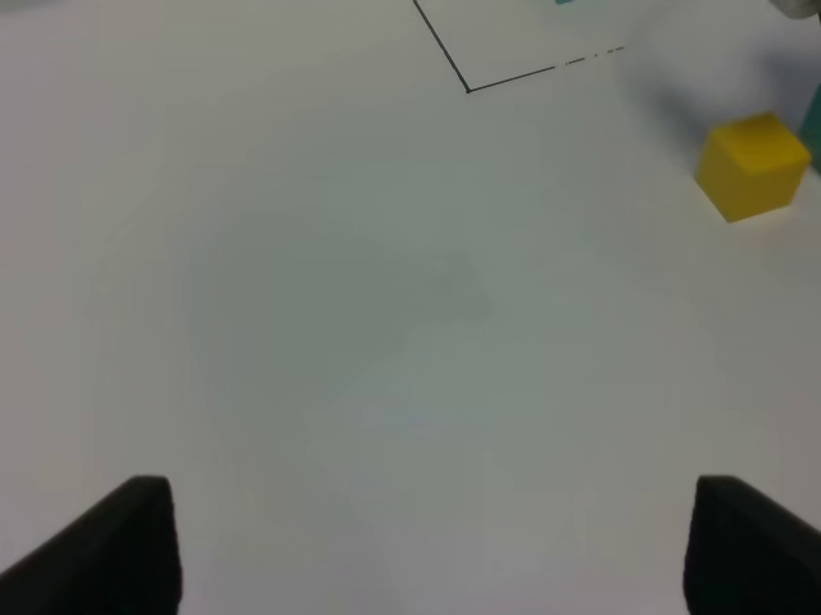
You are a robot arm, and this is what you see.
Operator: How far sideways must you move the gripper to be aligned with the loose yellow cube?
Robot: right by 17.6 centimeters
